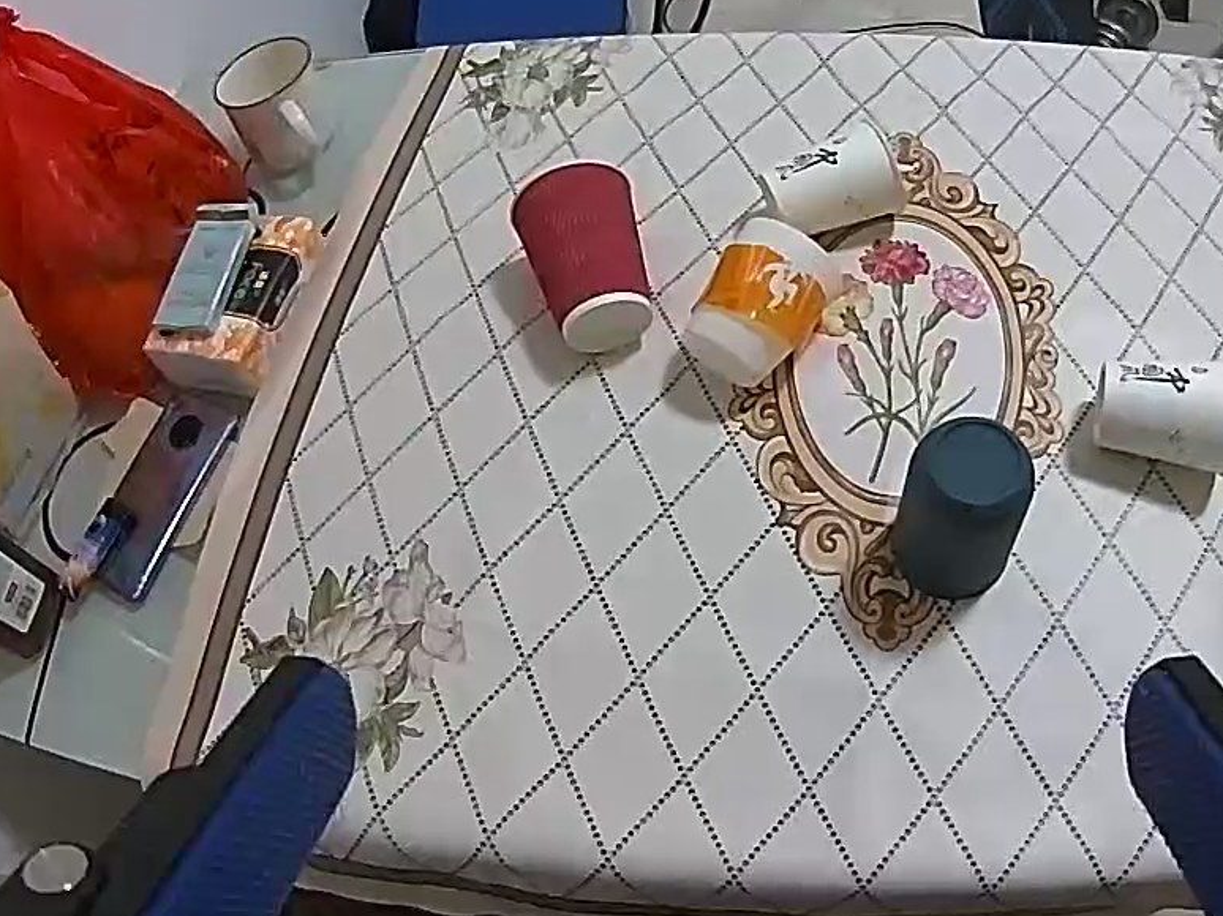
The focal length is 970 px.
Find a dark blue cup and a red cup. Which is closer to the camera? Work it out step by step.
Dark blue cup: at (963, 507), depth ≈ 46.7 cm
Red cup: at (580, 255), depth ≈ 62.4 cm
Comparison: 46.7 < 62.4
Answer: dark blue cup
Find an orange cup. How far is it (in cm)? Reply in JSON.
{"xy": [757, 310], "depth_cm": 59.1}
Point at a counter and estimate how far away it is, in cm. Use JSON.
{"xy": [1046, 733], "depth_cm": 49.8}
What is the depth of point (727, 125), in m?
0.78
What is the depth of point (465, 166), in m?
0.77
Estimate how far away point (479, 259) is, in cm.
71.5
